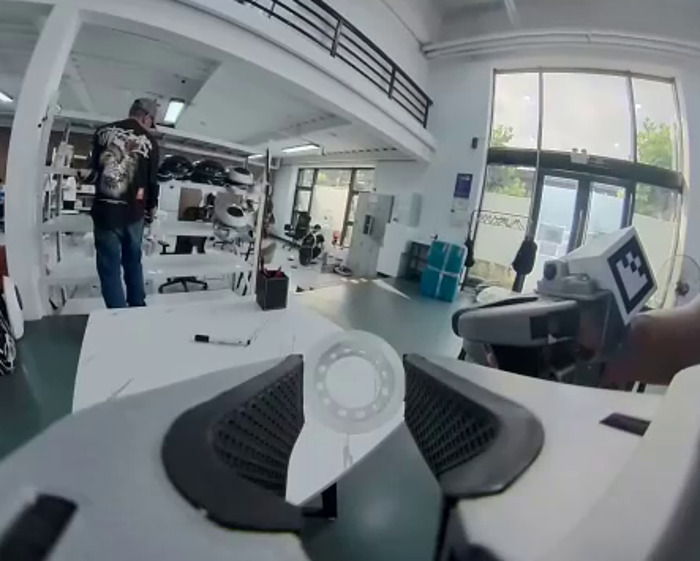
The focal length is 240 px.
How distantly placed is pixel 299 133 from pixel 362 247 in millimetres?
2640

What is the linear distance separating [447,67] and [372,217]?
3.693m

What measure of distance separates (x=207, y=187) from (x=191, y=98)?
200.0 centimetres

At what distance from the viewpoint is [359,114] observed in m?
2.622

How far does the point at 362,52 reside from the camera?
246.2 centimetres

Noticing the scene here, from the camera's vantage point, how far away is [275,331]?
0.708 m

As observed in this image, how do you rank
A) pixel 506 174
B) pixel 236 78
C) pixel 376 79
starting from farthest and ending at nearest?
pixel 506 174, pixel 376 79, pixel 236 78

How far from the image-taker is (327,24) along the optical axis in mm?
1942

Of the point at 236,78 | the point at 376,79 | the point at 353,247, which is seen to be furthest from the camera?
the point at 353,247

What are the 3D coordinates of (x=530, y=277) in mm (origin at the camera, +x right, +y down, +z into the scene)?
(3177, 42, 3659)

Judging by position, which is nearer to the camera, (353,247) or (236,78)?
(236,78)

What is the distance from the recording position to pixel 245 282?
3.403 m

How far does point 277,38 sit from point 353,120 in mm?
1491

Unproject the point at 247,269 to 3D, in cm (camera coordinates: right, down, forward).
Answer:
(-112.4, -10.1, 250.5)

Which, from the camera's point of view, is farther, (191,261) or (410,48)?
(410,48)

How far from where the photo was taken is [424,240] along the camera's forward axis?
457.8 centimetres

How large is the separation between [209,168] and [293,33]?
1.593 metres

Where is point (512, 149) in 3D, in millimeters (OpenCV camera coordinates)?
(2990, -2284, 3400)

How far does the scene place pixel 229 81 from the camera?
226.5 cm

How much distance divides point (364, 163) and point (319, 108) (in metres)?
2.192

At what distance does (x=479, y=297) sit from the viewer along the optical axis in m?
1.452

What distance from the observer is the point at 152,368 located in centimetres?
43.3

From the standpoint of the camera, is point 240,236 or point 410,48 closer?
point 240,236
